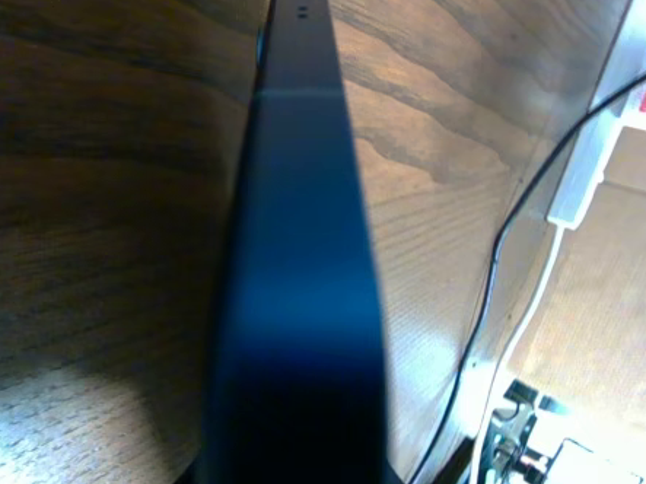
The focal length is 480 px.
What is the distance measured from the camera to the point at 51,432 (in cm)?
8.1

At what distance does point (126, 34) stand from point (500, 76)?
6.97 inches

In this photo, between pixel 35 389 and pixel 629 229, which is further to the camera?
pixel 629 229

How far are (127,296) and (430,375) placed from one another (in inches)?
10.31

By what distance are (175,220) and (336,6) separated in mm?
57

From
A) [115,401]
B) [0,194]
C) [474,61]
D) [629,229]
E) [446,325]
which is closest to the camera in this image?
[0,194]

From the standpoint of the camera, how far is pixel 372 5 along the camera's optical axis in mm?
111

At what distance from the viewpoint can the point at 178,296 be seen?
0.312 feet

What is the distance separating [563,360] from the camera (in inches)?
33.21

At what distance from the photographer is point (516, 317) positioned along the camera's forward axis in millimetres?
498

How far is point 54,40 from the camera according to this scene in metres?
0.059

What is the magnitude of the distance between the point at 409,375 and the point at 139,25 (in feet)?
0.781

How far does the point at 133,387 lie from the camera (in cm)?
9.4

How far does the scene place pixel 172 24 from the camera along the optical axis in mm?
71

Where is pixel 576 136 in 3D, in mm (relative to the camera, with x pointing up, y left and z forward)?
(91, -217, 416)

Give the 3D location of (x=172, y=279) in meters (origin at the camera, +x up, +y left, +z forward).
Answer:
(-0.007, 0.030, 0.092)

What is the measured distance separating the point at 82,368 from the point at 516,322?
1.628 ft

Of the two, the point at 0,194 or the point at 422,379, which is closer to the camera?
the point at 0,194

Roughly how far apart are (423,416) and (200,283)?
0.284 metres

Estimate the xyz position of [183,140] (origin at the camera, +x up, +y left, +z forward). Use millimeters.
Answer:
(18, 24, 81)

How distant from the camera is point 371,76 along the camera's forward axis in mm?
122

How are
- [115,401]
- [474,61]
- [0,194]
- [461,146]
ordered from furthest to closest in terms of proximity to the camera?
[461,146], [474,61], [115,401], [0,194]

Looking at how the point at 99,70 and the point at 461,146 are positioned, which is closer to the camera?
the point at 99,70
